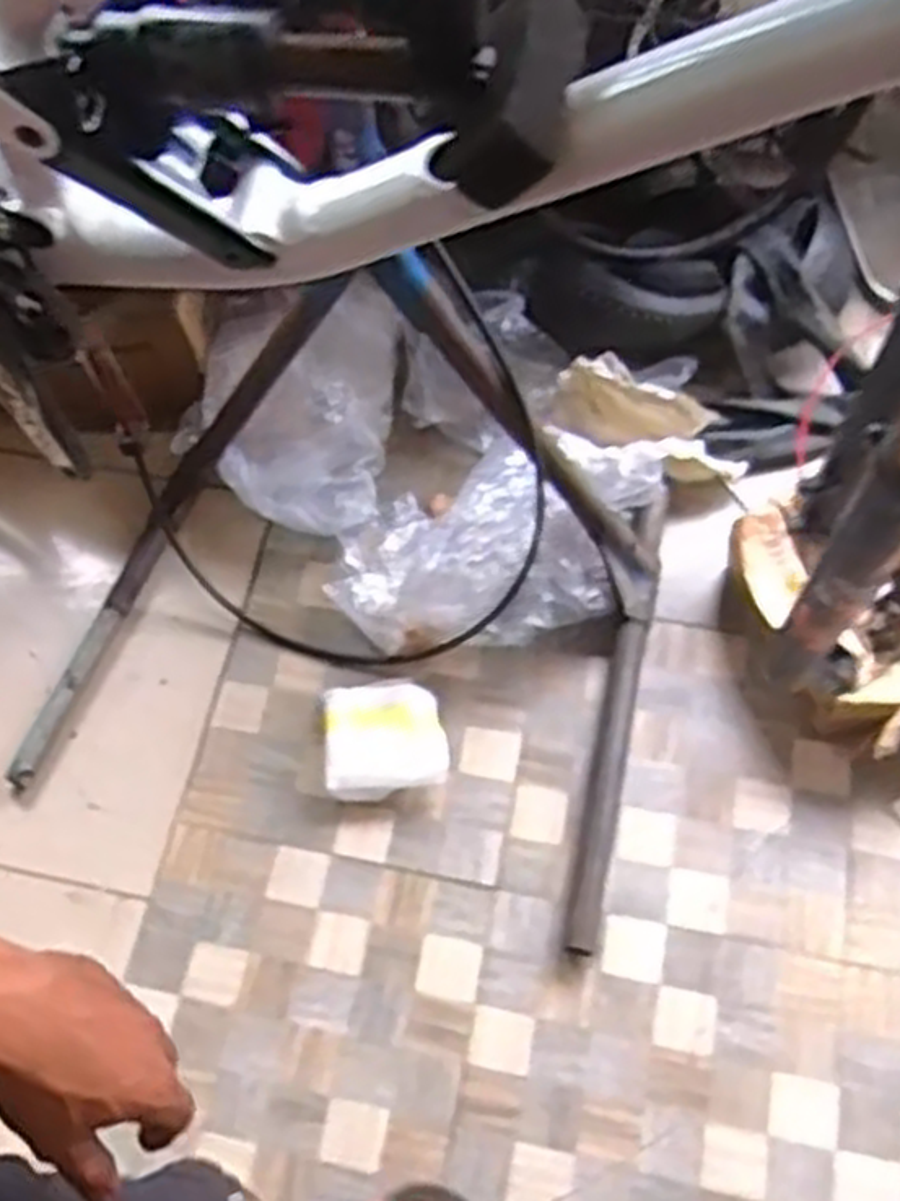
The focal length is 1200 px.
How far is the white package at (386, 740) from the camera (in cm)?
151.3
